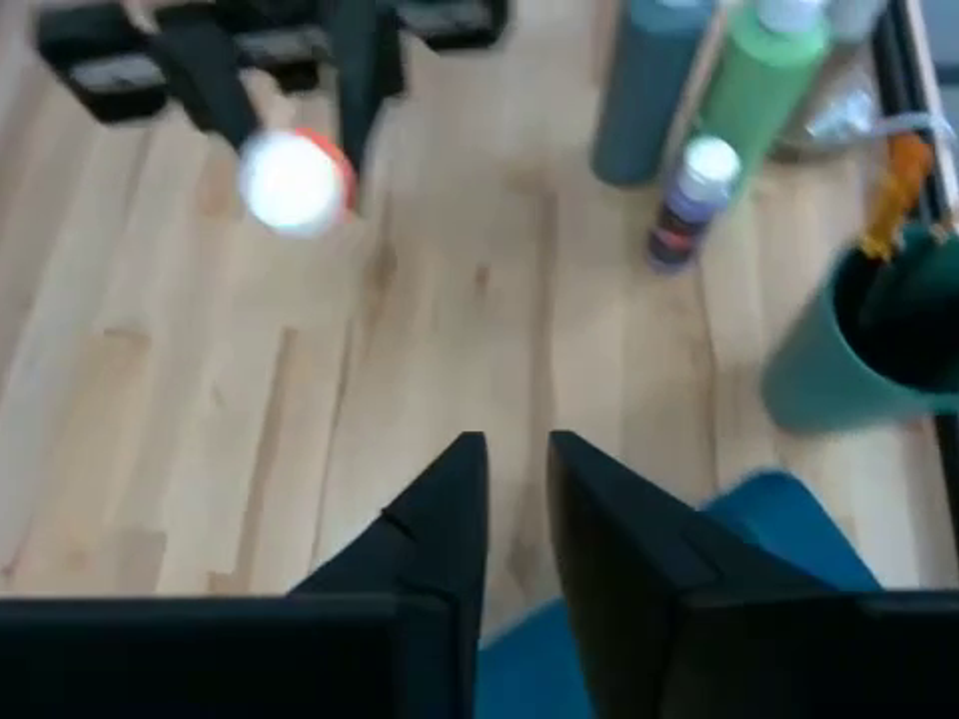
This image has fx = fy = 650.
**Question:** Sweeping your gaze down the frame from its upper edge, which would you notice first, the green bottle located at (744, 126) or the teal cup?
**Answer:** the green bottle

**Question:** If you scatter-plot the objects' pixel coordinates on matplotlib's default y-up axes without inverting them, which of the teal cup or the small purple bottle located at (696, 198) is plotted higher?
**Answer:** the teal cup

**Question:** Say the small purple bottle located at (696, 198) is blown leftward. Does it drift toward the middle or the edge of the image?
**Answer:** the middle

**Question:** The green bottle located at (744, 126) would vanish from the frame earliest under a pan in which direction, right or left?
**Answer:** left

